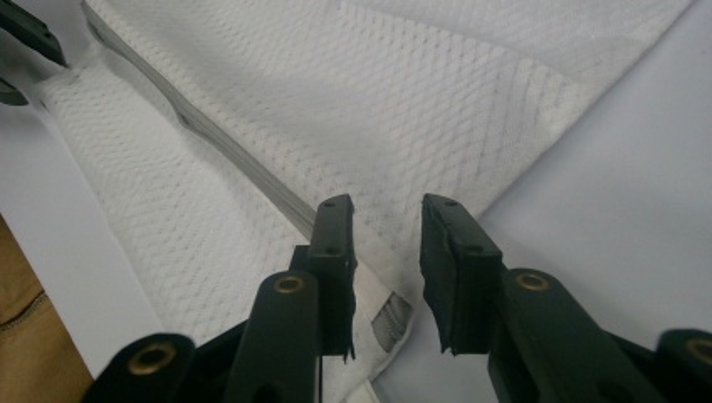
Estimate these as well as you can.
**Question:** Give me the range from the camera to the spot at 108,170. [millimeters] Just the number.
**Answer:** 207

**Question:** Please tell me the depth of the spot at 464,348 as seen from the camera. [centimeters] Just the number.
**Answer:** 7.6

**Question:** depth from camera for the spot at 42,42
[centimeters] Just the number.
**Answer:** 22.8

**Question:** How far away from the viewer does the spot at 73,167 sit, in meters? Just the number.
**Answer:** 0.217

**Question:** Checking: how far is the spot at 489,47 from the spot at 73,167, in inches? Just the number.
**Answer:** 9.5

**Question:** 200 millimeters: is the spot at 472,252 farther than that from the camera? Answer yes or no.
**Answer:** No.

